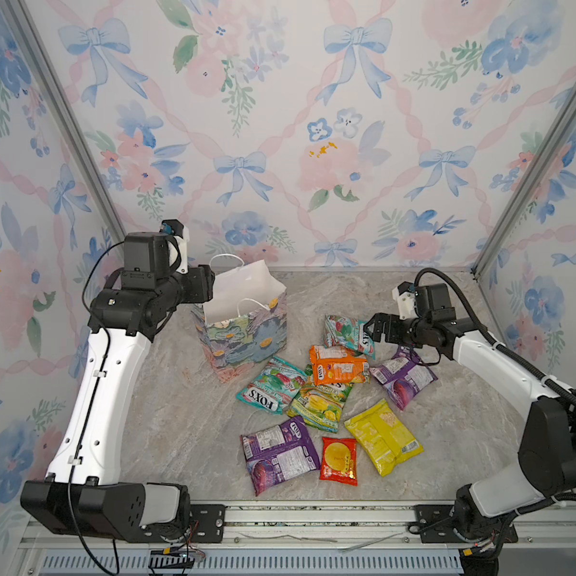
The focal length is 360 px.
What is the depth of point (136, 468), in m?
0.83
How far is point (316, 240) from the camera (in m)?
1.18
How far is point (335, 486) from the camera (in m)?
0.81
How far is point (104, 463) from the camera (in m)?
0.40
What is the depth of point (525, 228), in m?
1.06
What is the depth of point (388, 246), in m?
1.20
